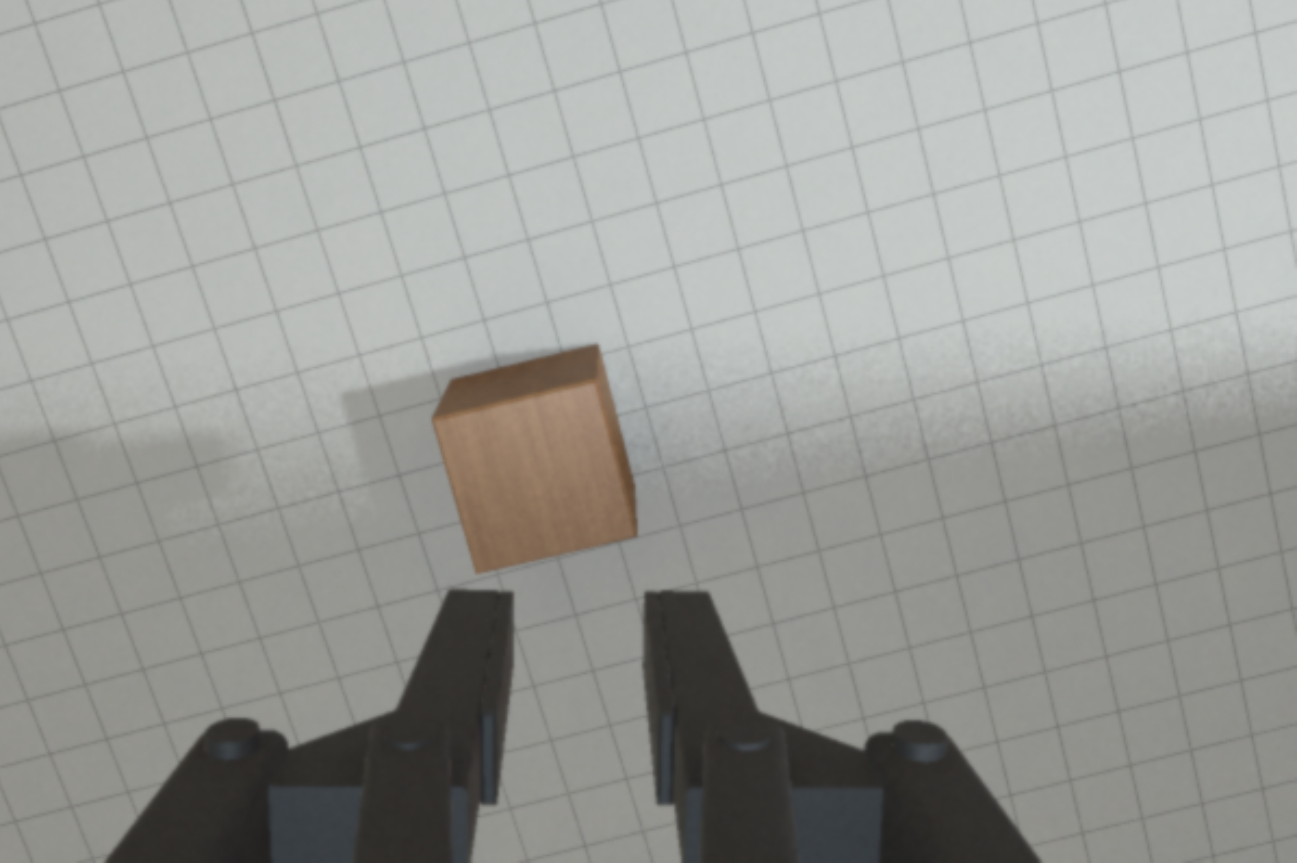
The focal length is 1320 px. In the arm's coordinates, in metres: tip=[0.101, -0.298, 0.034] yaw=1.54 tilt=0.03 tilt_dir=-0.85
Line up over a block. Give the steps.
Block: pixel (536, 458)
Spot straight below the gripper: (590, 432)
Offset right in the image ≈ -0.009 m
Offset up in the image ≈ -0.004 m
Image right, in the arm's axes = (cos(yaw), sin(yaw)) = (cos(1.54), sin(1.54)) = (0.031, 1.000)
Image up, in the arm's axes = (-sin(yaw), cos(yaw)) = (-1.000, 0.031)
Move = offset right · image right + offset up · image up = -0.009 · (0.031, 1.000) + (-0.004) · (-1.000, 0.031) = (0.004, -0.009) m
Target = tip + move = (0.101, -0.298) + (0.004, -0.009) = (0.105, -0.307) m
Length of the move = √(0.004² + (-0.009)²) = 0.010 m
Lined up before the move (within 0.02 m)? 0.010 < 0.02, so yes
